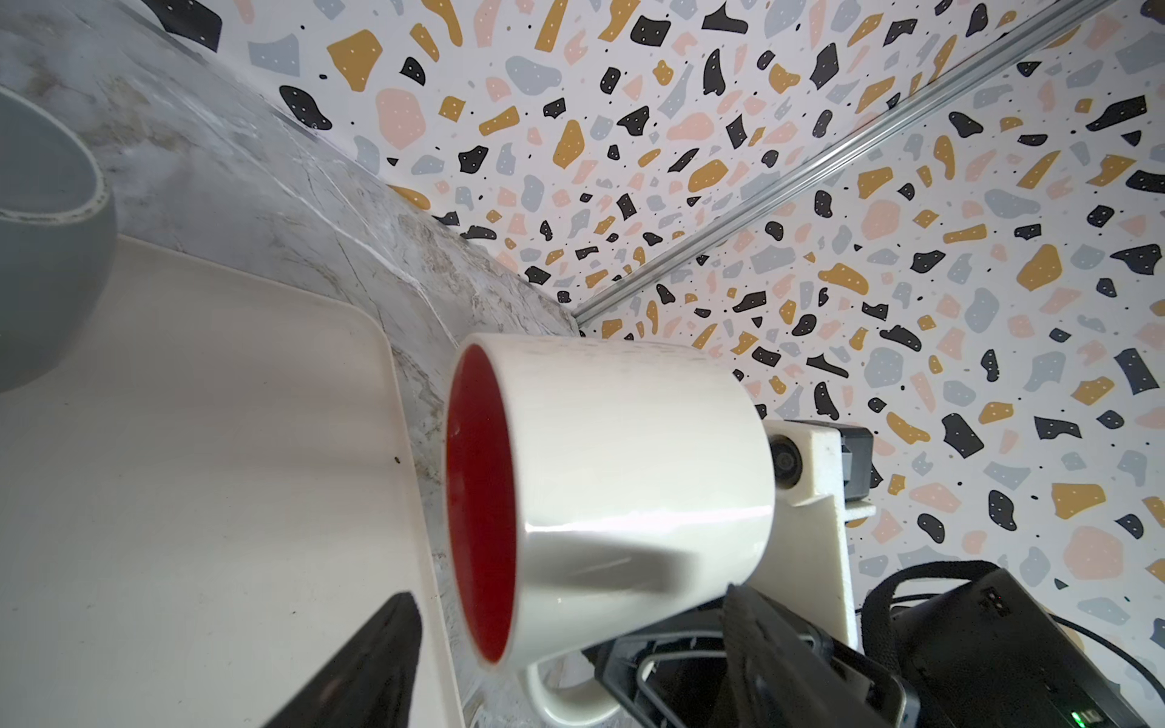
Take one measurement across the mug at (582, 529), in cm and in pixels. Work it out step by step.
Actual size: about 9.8 cm
Edge pixels: (449, 529), (769, 529)
Size in pixels = 769 - 449 = 320 px
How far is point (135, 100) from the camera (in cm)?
27.3
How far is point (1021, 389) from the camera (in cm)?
55.7
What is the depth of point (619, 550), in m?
0.09
